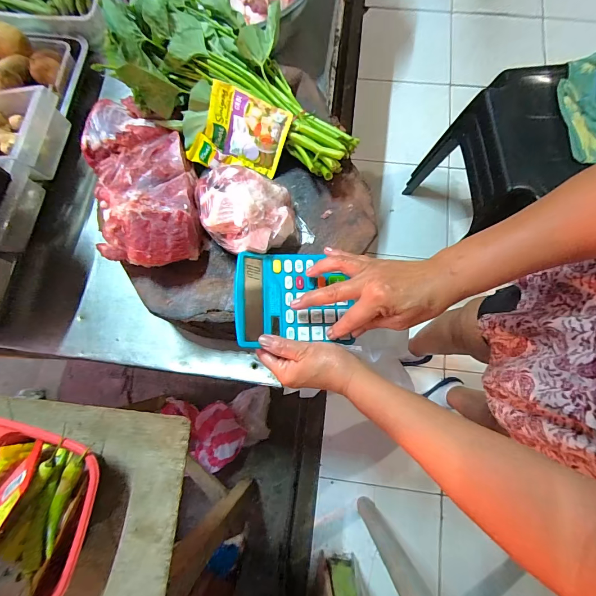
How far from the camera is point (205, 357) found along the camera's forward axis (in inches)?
20.45

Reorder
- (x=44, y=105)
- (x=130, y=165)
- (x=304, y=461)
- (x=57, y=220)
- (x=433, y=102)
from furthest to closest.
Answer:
1. (x=433, y=102)
2. (x=304, y=461)
3. (x=57, y=220)
4. (x=44, y=105)
5. (x=130, y=165)

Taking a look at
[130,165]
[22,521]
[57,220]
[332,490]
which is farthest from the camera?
[332,490]

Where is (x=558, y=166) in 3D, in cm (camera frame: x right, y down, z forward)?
(57.1, -28.8, 72.5)

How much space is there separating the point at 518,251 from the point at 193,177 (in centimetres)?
40.1

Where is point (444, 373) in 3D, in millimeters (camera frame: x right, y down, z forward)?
(499, 258, 1126)

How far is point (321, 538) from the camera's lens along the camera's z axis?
3.315 feet

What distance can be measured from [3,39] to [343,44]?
1168 millimetres

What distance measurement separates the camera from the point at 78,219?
23.58 inches

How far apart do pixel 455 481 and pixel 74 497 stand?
350mm

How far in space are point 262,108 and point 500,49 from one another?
1622 millimetres

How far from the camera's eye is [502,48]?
1.45 meters

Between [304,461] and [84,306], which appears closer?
[84,306]

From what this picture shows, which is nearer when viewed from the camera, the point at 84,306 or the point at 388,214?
the point at 84,306

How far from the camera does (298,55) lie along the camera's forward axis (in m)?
0.64

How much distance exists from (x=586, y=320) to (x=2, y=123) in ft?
2.83

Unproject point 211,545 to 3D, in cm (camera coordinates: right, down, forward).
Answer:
(-17.1, 49.0, 65.4)

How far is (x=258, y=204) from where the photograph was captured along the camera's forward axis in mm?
386

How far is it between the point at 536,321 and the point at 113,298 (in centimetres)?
62.4

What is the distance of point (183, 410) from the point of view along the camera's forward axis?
3.707 ft

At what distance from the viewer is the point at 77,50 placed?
610mm

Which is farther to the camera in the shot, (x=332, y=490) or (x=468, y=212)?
(x=468, y=212)

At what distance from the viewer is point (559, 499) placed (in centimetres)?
23.6
